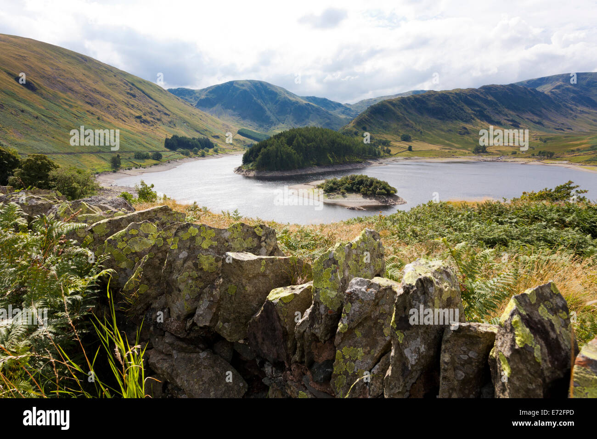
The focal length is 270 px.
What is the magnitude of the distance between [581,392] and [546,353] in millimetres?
354

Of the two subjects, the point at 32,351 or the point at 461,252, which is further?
the point at 461,252

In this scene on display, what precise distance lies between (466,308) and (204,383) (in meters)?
4.90

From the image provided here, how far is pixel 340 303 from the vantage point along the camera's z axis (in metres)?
4.20

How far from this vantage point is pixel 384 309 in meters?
3.87

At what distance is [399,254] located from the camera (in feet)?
37.0

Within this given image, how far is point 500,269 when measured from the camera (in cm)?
740

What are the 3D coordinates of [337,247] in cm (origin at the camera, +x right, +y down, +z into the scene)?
(68, 49, 474)

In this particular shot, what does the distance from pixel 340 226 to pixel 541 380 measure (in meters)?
19.4

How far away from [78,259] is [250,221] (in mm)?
12421

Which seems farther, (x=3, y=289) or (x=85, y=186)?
(x=85, y=186)

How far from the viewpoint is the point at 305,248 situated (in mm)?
11719

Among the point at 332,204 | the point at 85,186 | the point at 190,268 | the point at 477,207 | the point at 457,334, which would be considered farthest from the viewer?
the point at 332,204

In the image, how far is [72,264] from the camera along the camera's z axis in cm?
502

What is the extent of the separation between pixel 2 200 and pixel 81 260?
1098 cm

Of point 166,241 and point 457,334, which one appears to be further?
point 166,241

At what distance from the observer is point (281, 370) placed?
458 cm

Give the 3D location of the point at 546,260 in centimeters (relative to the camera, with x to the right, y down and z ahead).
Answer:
(820, 136, 905)

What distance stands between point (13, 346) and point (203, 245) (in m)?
3.07

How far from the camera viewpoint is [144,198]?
2811 centimetres

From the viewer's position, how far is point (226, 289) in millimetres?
5145

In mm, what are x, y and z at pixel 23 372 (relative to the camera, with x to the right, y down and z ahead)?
(-3425, 1909, 3416)

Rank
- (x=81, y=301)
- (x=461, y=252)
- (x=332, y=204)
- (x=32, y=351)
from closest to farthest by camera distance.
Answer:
(x=32, y=351)
(x=81, y=301)
(x=461, y=252)
(x=332, y=204)
